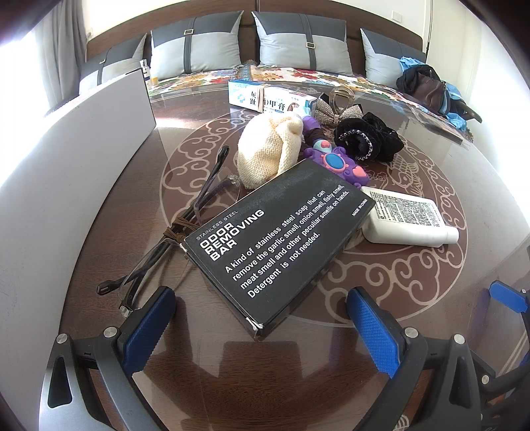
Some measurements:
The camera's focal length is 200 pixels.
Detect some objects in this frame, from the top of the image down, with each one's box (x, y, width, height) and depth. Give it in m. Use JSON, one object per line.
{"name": "white plastic bottle", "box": [140, 59, 13, 31], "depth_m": 0.712}
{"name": "white blue box", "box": [228, 80, 89, 33], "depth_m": 0.240}
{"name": "black scrunchie", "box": [335, 112, 69, 50], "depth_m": 0.152}
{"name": "cream knitted pouch", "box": [237, 112, 66, 77], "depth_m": 0.124}
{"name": "eyeglasses", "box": [96, 146, 144, 172], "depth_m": 0.168}
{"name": "purple toy", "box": [303, 147, 66, 41], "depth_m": 0.158}
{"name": "black box", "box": [183, 159, 191, 179], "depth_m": 0.092}
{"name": "white plastic bottle", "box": [361, 187, 98, 60], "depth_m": 0.127}

